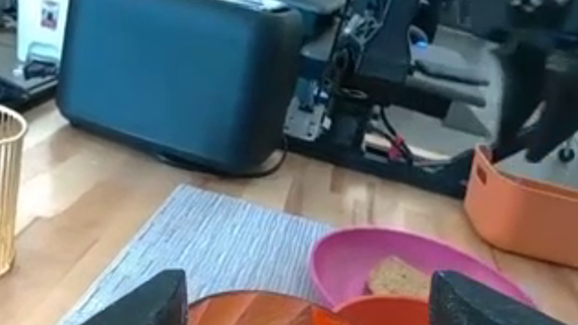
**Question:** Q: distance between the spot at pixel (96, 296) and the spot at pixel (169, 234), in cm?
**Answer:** Approximately 11cm.

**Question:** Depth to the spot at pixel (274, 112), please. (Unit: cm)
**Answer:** Approximately 65cm.

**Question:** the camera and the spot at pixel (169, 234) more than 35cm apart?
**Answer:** Yes.

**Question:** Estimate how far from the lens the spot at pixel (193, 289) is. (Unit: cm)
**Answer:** Approximately 43cm.

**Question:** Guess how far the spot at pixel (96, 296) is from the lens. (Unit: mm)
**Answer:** Approximately 394mm.

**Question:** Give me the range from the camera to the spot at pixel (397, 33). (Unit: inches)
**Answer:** Approximately 28in.

